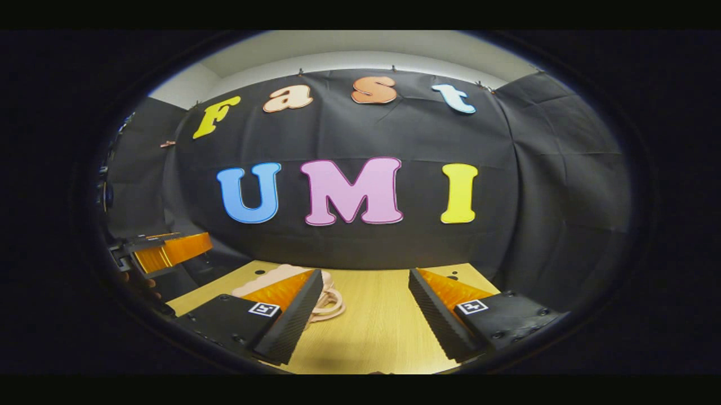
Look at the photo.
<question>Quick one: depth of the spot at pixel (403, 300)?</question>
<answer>53.0 cm</answer>
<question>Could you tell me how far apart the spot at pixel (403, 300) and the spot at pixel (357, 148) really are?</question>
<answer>66.4 cm</answer>
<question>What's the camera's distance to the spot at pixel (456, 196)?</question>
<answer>62.9 cm</answer>
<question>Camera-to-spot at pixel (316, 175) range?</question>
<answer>63.0 cm</answer>
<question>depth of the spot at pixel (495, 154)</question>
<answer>56.7 cm</answer>
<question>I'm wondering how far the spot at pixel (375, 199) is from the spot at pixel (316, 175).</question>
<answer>25.2 cm</answer>
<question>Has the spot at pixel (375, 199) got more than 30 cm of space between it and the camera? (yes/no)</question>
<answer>Yes</answer>
